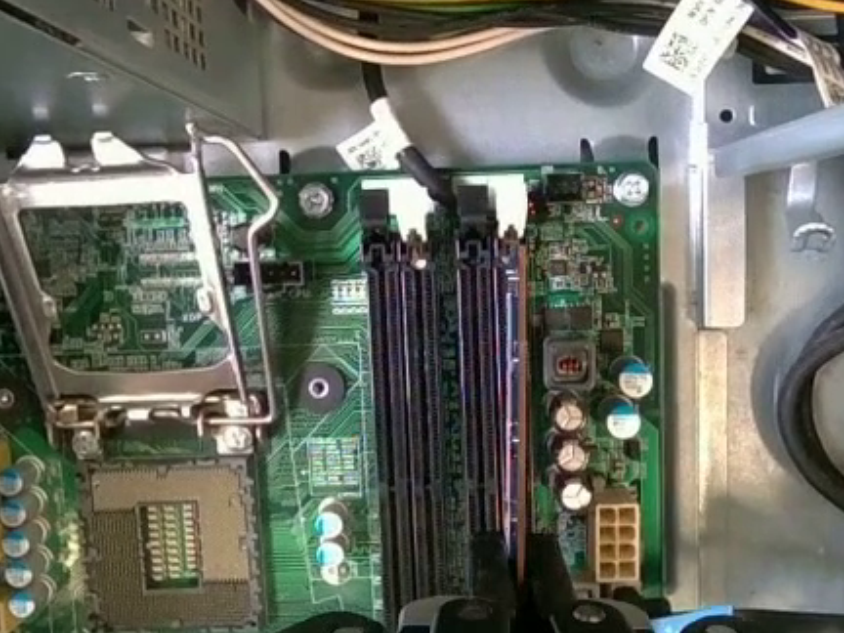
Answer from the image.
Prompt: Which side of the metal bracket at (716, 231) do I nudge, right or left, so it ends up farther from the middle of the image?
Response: Left.

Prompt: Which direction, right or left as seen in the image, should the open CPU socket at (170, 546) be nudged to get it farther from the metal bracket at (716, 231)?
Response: Left.

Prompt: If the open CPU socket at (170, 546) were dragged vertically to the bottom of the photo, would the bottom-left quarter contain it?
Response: Yes.

